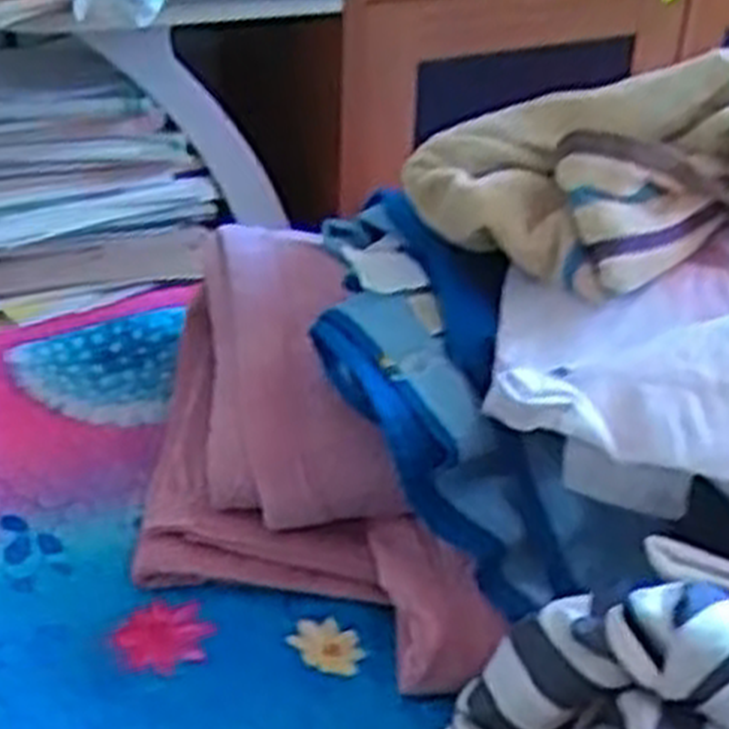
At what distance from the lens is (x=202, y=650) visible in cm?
75.0

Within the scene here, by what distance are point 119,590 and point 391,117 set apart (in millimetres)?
631

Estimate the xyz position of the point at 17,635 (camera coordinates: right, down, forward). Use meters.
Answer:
(-0.222, 0.173, 0.758)

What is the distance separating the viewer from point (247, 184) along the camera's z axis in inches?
50.60

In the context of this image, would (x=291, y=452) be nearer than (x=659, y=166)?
No

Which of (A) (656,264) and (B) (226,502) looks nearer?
(A) (656,264)

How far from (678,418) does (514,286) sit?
16.3cm

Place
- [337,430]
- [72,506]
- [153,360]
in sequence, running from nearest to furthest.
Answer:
[337,430] → [72,506] → [153,360]

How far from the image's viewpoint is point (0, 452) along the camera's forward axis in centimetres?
91.2

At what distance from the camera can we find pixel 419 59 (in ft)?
3.841

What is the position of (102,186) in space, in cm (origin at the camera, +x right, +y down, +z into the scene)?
(-24.6, -16.7, 114.0)

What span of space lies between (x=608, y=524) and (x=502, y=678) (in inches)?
5.56

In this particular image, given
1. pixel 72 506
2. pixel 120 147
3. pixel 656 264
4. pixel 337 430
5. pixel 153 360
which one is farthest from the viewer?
pixel 120 147

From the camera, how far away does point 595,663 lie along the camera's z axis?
0.559 metres

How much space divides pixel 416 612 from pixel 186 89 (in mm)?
585

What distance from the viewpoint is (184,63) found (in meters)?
1.061

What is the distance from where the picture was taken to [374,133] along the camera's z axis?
4.165ft

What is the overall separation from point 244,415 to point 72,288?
412 millimetres

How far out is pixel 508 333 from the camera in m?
0.725

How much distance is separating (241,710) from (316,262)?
30.5 centimetres

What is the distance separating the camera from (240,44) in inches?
42.40

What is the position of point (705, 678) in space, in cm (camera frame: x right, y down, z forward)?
(15.2, 14.0, 52.9)
